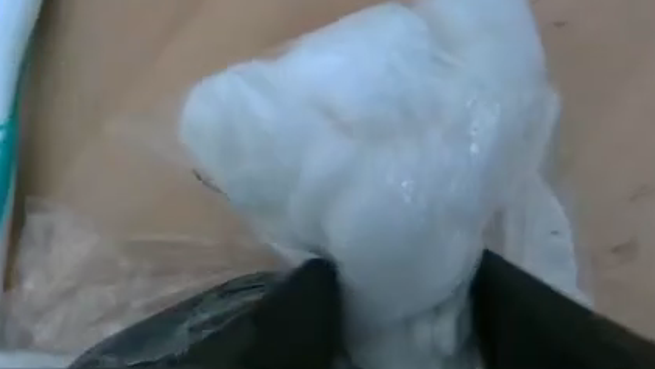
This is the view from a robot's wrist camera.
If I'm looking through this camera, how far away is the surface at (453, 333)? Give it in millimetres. 95
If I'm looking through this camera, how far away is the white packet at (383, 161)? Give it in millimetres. 93
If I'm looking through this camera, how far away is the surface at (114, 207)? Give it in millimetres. 126
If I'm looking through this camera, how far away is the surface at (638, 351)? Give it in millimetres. 62
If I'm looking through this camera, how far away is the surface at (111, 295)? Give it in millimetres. 124
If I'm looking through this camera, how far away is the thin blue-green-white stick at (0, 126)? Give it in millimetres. 123
